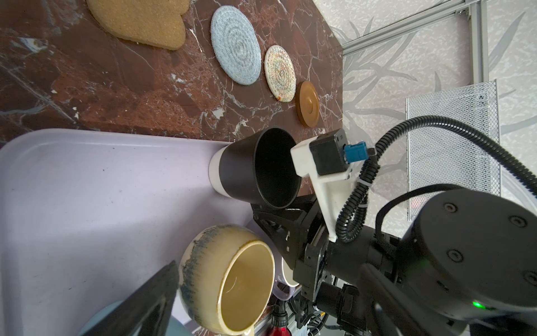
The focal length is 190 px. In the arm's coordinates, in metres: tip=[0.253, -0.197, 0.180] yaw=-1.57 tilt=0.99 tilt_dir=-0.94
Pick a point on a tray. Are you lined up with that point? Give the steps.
Tray: pixel (109, 201)
Spot straight below the gripper: (140, 225)
Gap right in the picture ~ -0.027 m
Gap up in the picture ~ 0.026 m
Picture right, in the arm's axes = (cos(yaw), sin(yaw)) = (cos(-1.57), sin(-1.57)) = (0.001, -1.000)
Picture up, in the arm's axes = (-sin(yaw), cos(yaw)) = (1.000, 0.001)
Move = gap right * picture right + gap up * picture up = -0.027 * (0.001, -1.000) + 0.026 * (1.000, 0.001) = (0.026, 0.027) m
New position = tip + move = (0.253, -0.197) + (0.026, 0.027) = (0.279, -0.170) m
Distance to move = sqrt(0.026**2 + 0.027**2) = 0.037 m
Lined up (within 0.02 m)? 0.037 >= 0.02, so no
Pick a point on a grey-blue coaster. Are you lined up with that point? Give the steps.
Grey-blue coaster: pixel (235, 46)
Spot straight below the gripper: (140, 225)
Gap right in the picture ~ 0.120 m
Gap up in the picture ~ 0.241 m
Picture right, in the arm's axes = (cos(yaw), sin(yaw)) = (cos(-1.57), sin(-1.57)) = (0.001, -1.000)
Picture up, in the arm's axes = (-sin(yaw), cos(yaw)) = (1.000, 0.001)
Move = gap right * picture right + gap up * picture up = 0.120 * (0.001, -1.000) + 0.241 * (1.000, 0.001) = (0.241, -0.120) m
New position = tip + move = (0.253, -0.197) + (0.241, -0.120) = (0.494, -0.317) m
Distance to move = sqrt(0.241**2 + (-0.120)**2) = 0.269 m
Lined up (within 0.02 m)? 0.269 >= 0.02, so no
